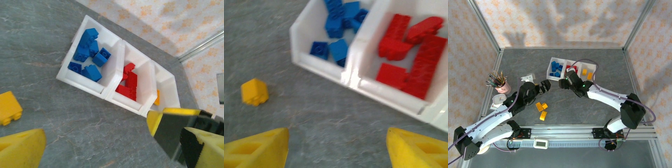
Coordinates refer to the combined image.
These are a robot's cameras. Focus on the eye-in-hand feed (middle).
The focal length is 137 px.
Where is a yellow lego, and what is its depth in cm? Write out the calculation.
Location: (254, 91)
Edge pixels: (253, 78), (255, 105)
Apparent span = √((255 - 253)² + (105 - 78)²) = 27 px
Real span ≈ 5.5 cm
Distance = focal length · real span / apparent span = 137 · 5.5 / 27 = 27.9 cm
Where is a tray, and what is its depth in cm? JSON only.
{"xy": [350, 75], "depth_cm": 20.5}
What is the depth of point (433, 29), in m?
0.220
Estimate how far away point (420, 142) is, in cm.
7.0
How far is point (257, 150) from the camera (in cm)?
6.3
